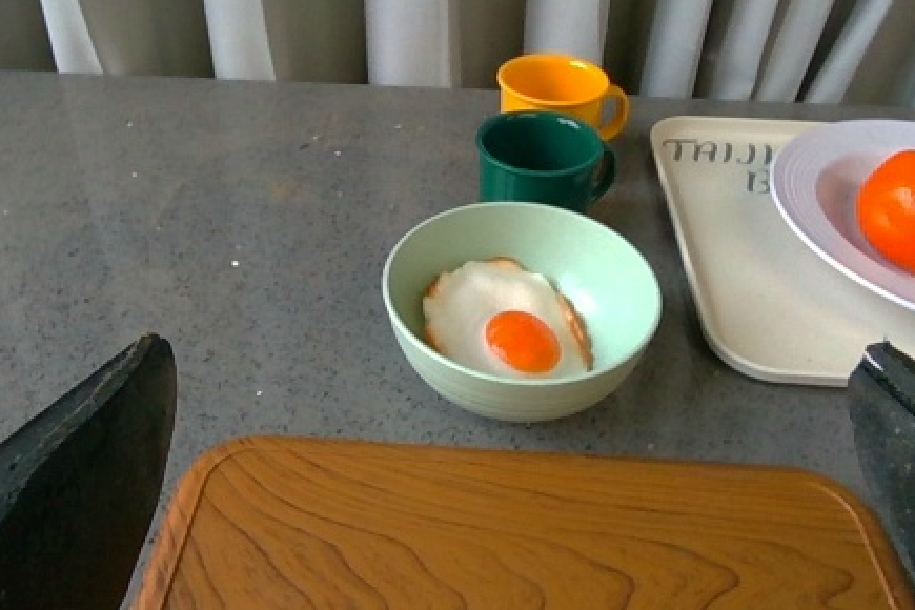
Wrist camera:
To line up with the wooden cutting board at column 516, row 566, the gripper must shift right.
The lateral offset of the green bowl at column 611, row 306 from the gripper fingertips is eight centimetres to the right.
The green bowl is at a depth of forty-three centimetres.
The forward offset of the wooden cutting board from the gripper's fingertips along the approach axis is thirteen centimetres.
